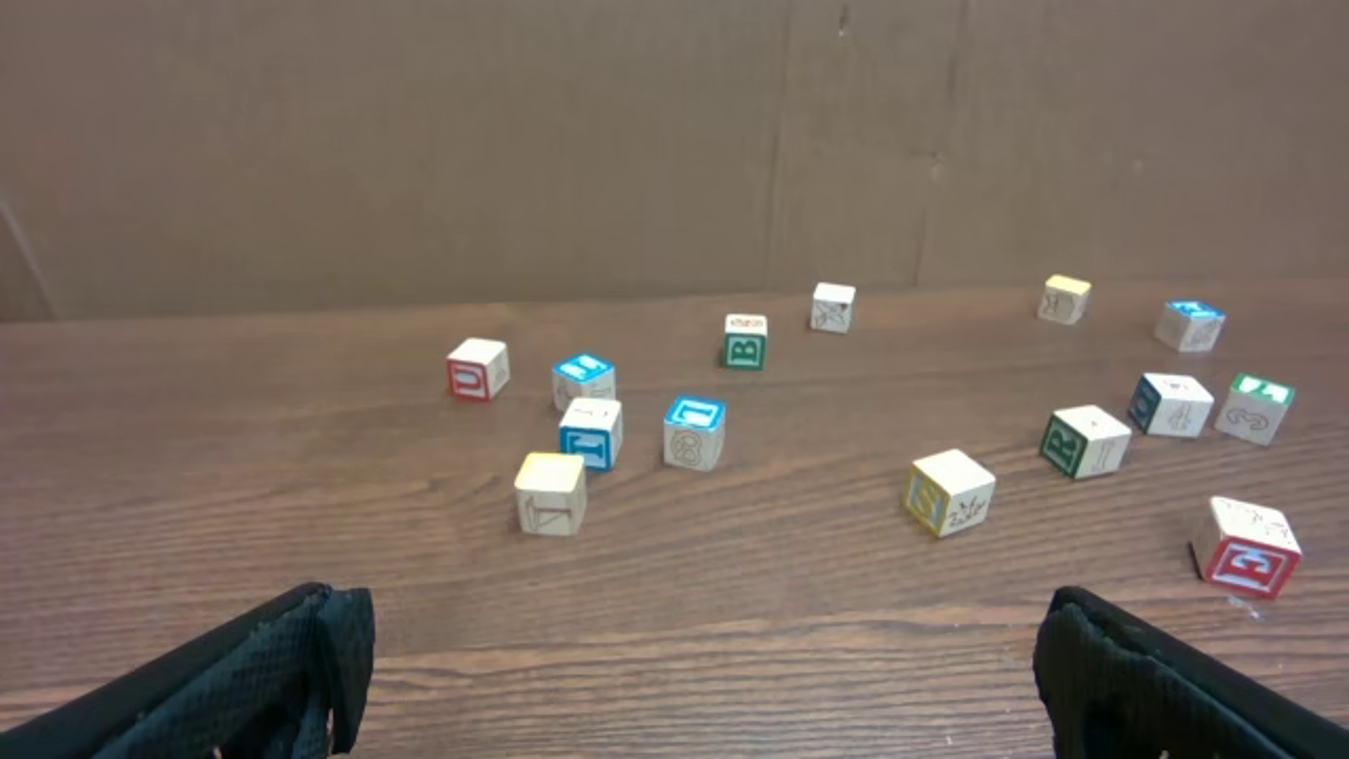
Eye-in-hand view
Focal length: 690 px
1. Between saying the tree-printed cube @ (949, 494) is on the photo's right and saying it is on the photo's left, which is accurate, the first or the second?
the first
2. To start with the leftmost of the two items in the image, which should the arm pick up, the tree-printed cube @ (949, 494) or the whitish printed cube @ (1248, 555)?
the tree-printed cube
3. To slip past the whitish printed cube @ (1248, 555) without contact, should the gripper travel along the left or right part of the frame?
left
